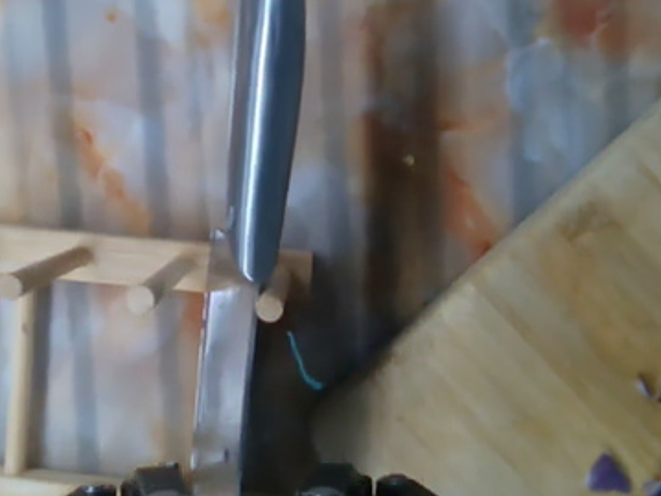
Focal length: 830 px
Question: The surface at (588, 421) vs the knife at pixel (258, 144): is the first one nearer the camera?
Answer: No

